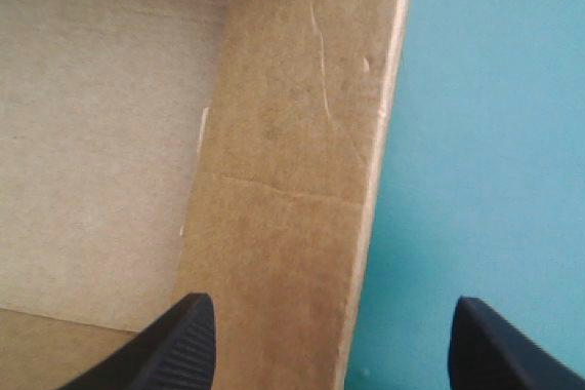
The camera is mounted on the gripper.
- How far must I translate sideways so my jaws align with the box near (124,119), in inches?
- Should be 4.1 in left.
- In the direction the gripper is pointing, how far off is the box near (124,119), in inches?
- 6.0 in along the approach axis.
